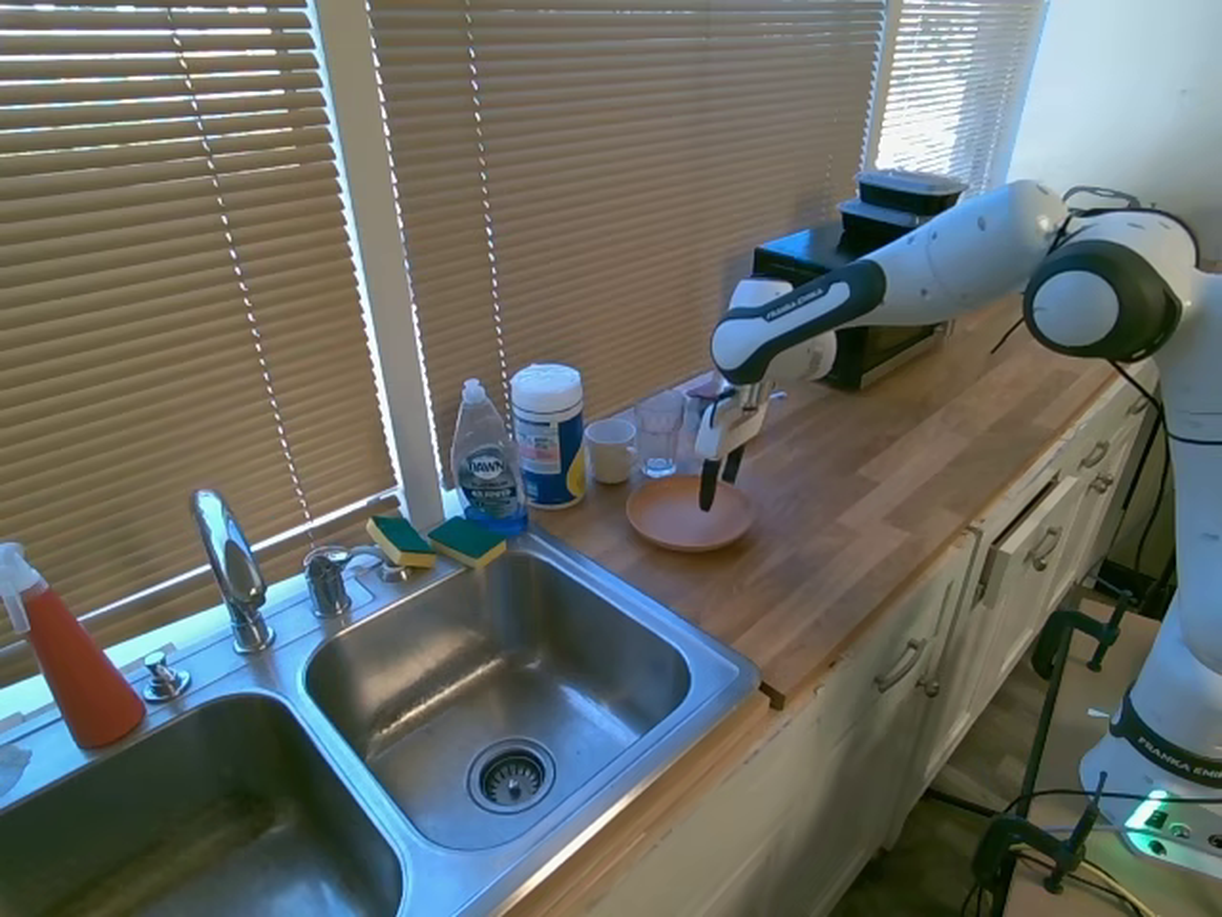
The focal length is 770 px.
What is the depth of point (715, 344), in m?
0.99
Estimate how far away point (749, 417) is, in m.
1.18
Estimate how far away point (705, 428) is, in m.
1.09
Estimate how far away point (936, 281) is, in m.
0.81
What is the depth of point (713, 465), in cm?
113.5
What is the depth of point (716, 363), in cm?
99.9
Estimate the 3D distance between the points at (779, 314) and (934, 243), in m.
0.19
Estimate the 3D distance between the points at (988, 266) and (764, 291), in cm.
33.2
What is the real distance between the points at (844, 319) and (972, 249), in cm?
14.8
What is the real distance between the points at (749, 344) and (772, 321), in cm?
4.1
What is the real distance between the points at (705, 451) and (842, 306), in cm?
30.7
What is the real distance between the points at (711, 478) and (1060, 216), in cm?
56.1
